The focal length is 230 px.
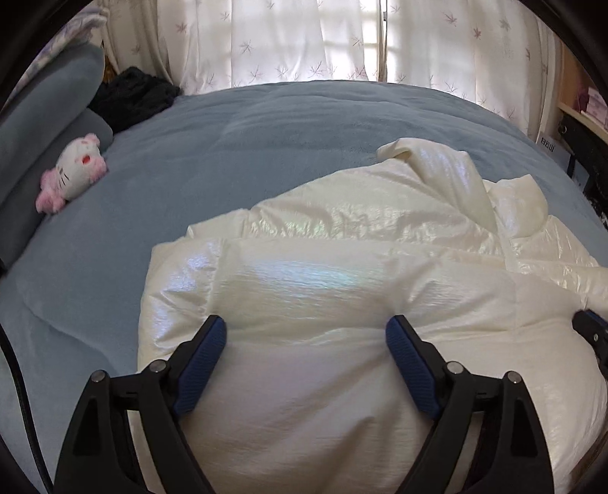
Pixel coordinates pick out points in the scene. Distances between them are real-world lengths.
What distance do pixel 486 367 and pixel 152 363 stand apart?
0.518 feet

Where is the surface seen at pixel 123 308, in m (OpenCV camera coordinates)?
(-0.166, 0.048, 0.166)

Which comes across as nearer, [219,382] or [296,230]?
[219,382]

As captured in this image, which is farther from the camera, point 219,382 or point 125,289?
point 125,289

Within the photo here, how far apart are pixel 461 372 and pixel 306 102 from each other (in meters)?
0.578

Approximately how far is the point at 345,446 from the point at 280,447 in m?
0.028

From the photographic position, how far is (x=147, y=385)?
0.186 feet

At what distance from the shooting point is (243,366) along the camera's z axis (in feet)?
0.324

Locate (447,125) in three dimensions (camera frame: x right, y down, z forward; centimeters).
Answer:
(31.9, -29.0, 38.3)

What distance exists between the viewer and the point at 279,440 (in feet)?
0.249

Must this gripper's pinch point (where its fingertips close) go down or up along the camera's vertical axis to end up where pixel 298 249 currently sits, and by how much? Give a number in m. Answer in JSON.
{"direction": "up", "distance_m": 0.039}

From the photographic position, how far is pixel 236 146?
0.339m

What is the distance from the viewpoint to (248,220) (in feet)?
0.548

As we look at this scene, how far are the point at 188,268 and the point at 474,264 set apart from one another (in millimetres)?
186

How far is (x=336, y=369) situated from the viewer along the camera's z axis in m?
0.097

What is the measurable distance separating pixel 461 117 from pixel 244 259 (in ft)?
2.327

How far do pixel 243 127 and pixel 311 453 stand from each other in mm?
474

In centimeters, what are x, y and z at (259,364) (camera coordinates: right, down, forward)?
(-2.0, 5.0, 10.0)

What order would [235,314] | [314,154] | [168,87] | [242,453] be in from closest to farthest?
[242,453] < [235,314] < [314,154] < [168,87]

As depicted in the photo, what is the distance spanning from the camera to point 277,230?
158 millimetres

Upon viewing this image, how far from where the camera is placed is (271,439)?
3.01 inches

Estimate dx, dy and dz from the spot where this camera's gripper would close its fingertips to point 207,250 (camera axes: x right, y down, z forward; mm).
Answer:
(-57, -39, 3)

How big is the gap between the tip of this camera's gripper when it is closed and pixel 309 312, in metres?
0.020

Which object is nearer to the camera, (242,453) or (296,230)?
(242,453)

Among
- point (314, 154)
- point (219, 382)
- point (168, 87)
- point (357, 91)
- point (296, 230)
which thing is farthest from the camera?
point (168, 87)

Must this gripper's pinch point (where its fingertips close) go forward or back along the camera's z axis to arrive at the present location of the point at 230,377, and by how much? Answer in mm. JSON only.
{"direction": "back", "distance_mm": 37}

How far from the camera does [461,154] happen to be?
16.5 cm
